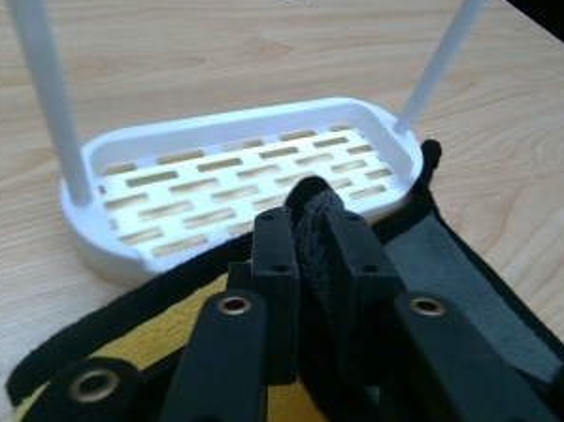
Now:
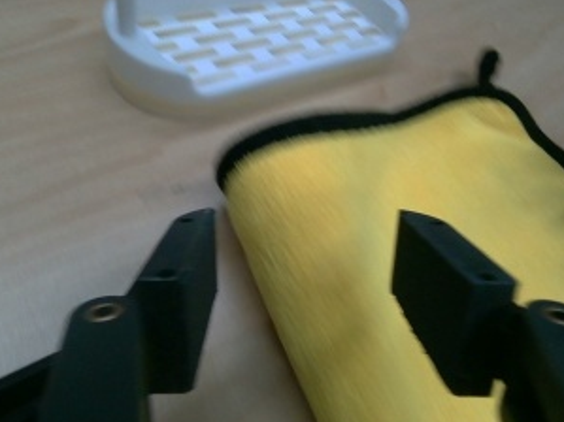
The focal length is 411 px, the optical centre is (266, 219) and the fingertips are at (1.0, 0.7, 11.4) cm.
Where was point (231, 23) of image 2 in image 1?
[217, 166]
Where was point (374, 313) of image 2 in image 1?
out of view
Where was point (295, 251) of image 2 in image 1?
out of view
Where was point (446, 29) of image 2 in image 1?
[475, 157]
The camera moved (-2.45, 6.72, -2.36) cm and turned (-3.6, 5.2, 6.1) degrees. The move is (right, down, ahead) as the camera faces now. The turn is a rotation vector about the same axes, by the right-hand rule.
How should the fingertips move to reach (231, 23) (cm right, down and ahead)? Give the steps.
Same point in image 1: (217, 166)
Lens distortion: small
Without the rotation = (217, 166) rotated by (3.6, -5.2, -6.1) degrees = (171, 146)
Parallax in y = 146 - 23 = 123 px
Pixels from centre = 146 - 219 = -73 px
Depth = (focal length * move down - pixels from centre * move ahead) / parallax = (411 * 6.72 - (-73) * (-2.36)) / 123 = (2761.92 - 172.28) / 123 = 2589.64 / 123 = 21.1 cm
Right of the camera = (x - centre x) * depth / focal length = (231 - 266) * 21.1 / 411 = -1.8 cm
Down from the camera = (y - centre y) * depth / focal length = (23 - 219) * 21.1 / 411 = -10.1 cm
From the fingertips = (right, down, depth) - fingertips = (-1.8, -10.1, 21.1) - (1.0, 0.7, 11.4) = (-2.8, -10.8, 9.7) cm
Would the fingertips close on that exact spot? no
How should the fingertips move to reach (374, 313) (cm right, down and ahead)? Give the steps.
Same point in image 1: out of view, so can't triangulate
Estimated depth ≈ 10.8 cm
Right of the camera = (x - centre x) * depth / focal length = (374 - 266) * 10.8 / 411 = 2.8 cm
Down from the camera = (y - centre y) * depth / focal length = (313 - 219) * 10.8 / 411 = 2.5 cm
From the fingertips = (right, down, depth) - fingertips = (2.8, 2.5, 10.8) - (1.0, 0.7, 11.4) = (1.8, 1.8, -0.6) cm
Would the fingertips close on that exact spot? maybe
